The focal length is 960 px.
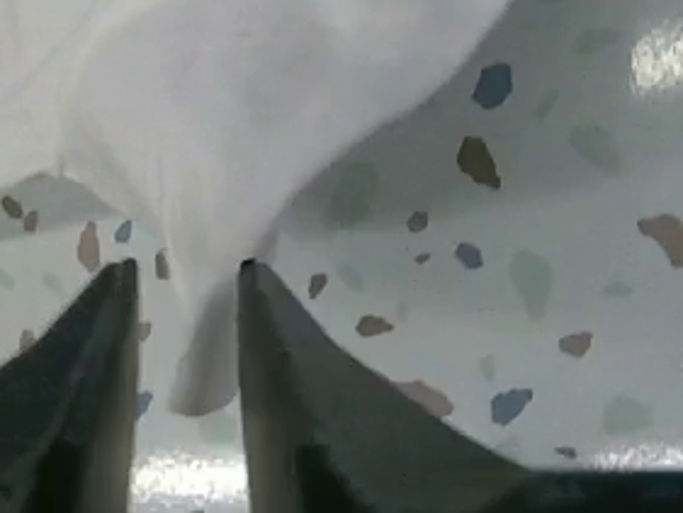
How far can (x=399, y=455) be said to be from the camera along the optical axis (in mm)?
75

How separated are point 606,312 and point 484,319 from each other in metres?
0.04

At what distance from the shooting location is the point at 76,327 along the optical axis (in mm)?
110

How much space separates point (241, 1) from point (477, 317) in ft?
0.42

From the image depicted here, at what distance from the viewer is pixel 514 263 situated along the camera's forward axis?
1.060 ft

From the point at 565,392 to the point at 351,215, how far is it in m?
0.09

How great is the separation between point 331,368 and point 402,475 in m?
0.04

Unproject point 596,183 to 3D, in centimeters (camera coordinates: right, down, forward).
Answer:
(7.8, -2.3, 31.2)

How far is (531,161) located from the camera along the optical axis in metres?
0.32

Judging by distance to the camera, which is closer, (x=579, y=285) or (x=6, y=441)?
(x=6, y=441)

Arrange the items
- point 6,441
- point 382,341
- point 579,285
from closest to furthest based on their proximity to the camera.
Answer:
1. point 6,441
2. point 579,285
3. point 382,341

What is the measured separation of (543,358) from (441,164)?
7.1 cm

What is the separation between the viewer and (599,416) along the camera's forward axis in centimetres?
31.6

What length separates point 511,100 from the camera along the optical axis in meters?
0.32

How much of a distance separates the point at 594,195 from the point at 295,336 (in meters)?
0.22

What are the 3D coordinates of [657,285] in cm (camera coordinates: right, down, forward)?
(9.4, 0.8, 30.7)

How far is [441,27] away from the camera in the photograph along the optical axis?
276mm

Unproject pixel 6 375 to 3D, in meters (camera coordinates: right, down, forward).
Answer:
(-0.033, 0.012, 0.093)

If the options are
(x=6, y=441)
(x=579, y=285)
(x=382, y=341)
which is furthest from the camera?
(x=382, y=341)

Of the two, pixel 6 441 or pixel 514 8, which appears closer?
pixel 6 441

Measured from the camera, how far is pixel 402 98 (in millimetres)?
274

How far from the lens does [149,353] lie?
0.38 metres
